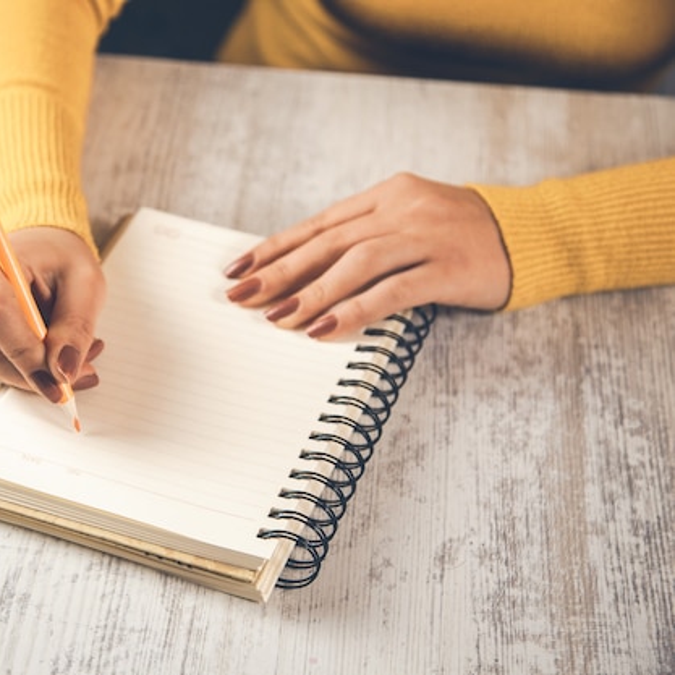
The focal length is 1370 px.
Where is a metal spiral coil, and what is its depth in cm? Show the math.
Pixel: (345, 445)
Edges: (277, 585), (416, 309)
Size in the image = sqrt((416 - 277)^2 + (585 - 309)^2) = 309 px
True size: about 12.3 cm
Depth = focal length * true size / size in the image = 1370 * 12.3 / 309 = 54.5 cm
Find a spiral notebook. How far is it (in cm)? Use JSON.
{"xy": [191, 423], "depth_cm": 54.5}
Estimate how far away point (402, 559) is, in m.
0.527
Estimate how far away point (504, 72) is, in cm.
76.0
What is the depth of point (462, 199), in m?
0.616
